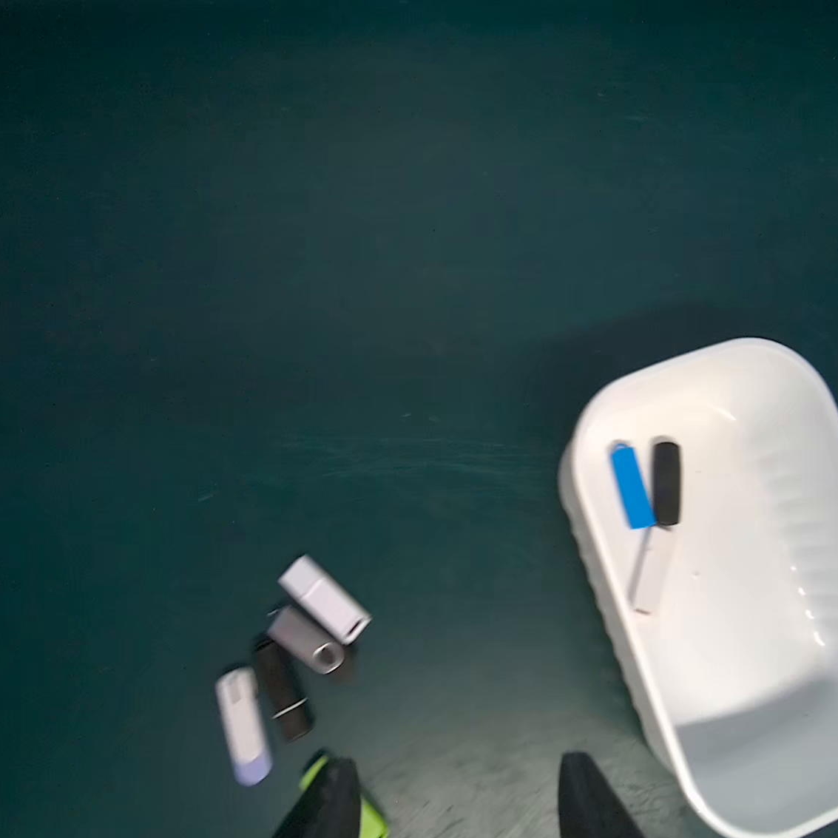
How long is a straight line from the fingertips to the white flash drive at [310, 586]?
=> ~22.2 cm
